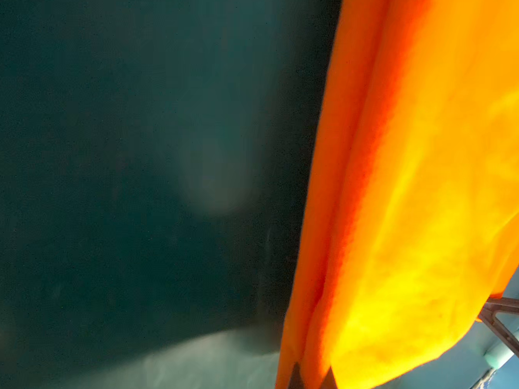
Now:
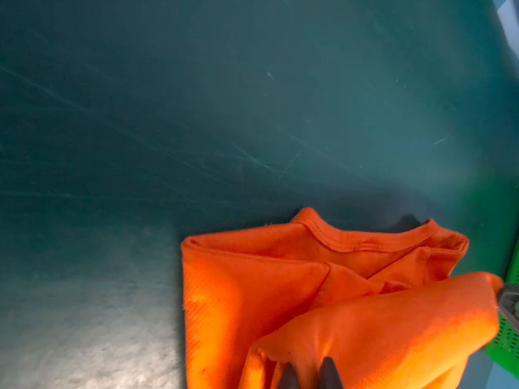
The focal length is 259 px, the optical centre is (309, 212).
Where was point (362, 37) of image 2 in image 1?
out of view
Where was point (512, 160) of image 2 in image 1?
out of view
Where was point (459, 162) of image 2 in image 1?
out of view
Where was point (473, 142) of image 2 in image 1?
out of view
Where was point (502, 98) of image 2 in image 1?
out of view
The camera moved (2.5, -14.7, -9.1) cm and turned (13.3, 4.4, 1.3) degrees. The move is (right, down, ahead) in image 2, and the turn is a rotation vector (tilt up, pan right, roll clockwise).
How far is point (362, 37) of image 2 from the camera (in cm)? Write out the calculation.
In image 1: out of view, so can't triangulate
Depth by eye: about 15.9 cm
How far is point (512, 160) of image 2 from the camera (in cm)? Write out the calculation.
In image 1: out of view, so can't triangulate
Depth by eye: about 38.7 cm
